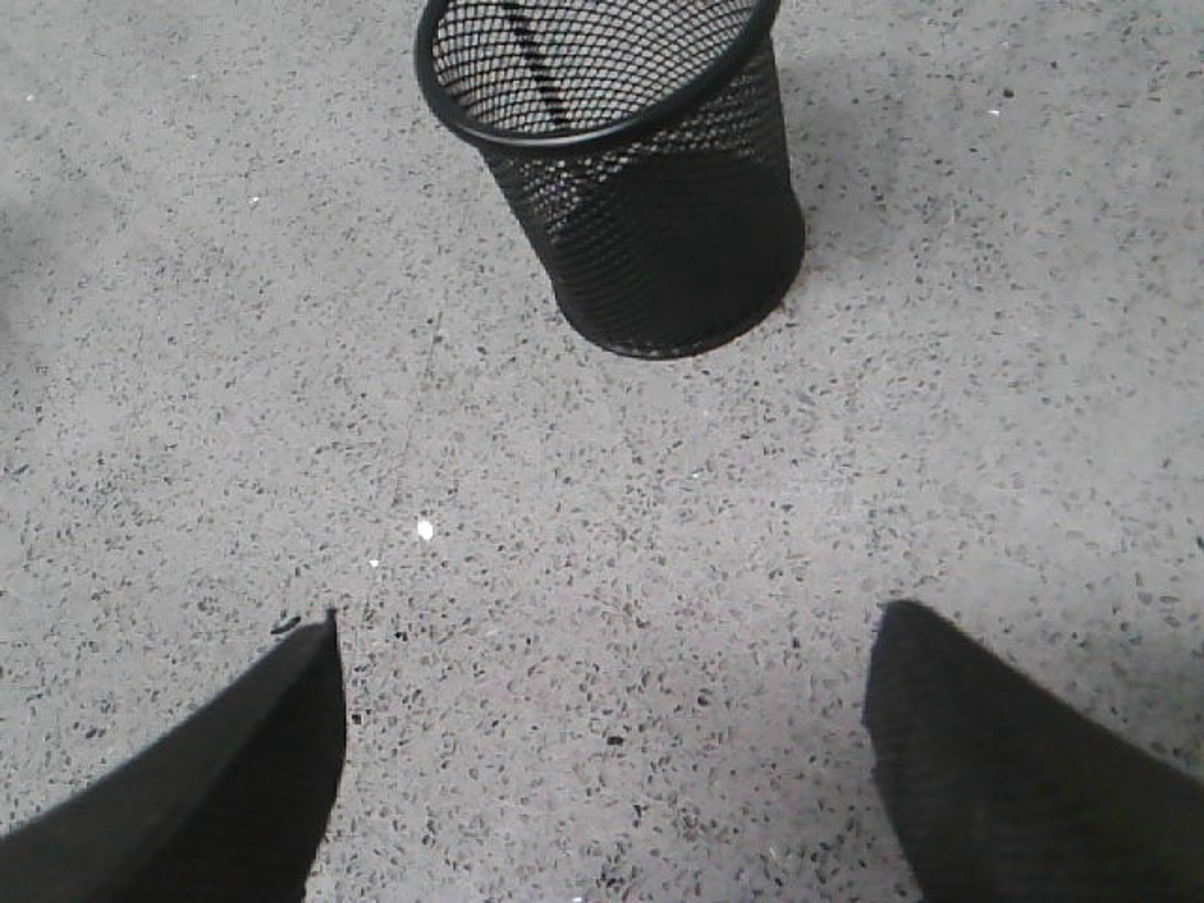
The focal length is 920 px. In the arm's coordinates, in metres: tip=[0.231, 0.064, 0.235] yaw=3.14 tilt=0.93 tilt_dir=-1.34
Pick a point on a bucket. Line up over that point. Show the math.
Bucket: pixel (633, 170)
Going straight down, the gripper lands at: (767, 811)
Gap right in the image: about -0.002 m
Gap up in the image: about 0.125 m
Image right, in the arm's axes = (cos(yaw), sin(yaw)) = (cos(3.14), sin(3.14)) = (-1.000, 0.002)
Image up, in the arm's axes = (-sin(yaw), cos(yaw)) = (-0.002, -1.000)
Move = gap right * image right + gap up * image up = -0.002 * (-1.000, 0.002) + 0.125 * (-0.002, -1.000) = (0.002, -0.125) m
Goal = tip + move = (0.231, 0.064) + (0.002, -0.125) = (0.233, -0.061) m
Distance to move = sqrt(0.002^2 + (-0.125)^2) = 0.125 m
Lined up to begin with (within 0.02 m)? 0.125 >= 0.02, so no
